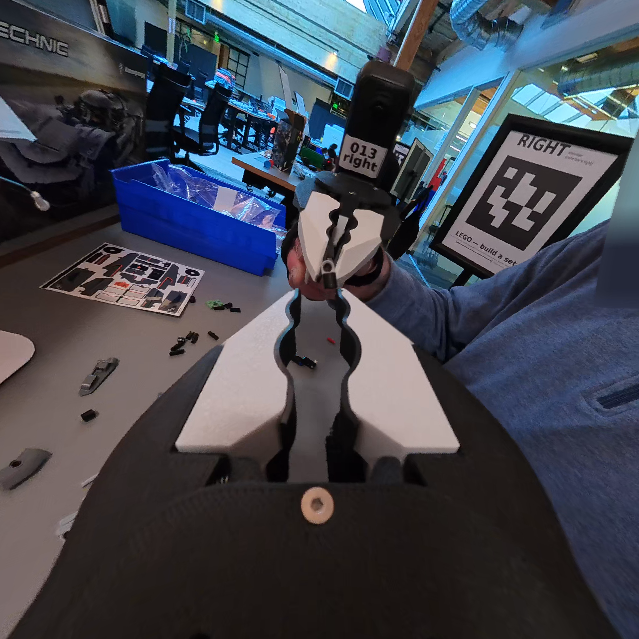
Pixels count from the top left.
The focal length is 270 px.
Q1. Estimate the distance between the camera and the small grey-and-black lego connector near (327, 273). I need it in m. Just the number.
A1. 0.151

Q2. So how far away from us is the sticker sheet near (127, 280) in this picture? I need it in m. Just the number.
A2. 0.401

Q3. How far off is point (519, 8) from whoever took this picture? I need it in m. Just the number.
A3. 3.465

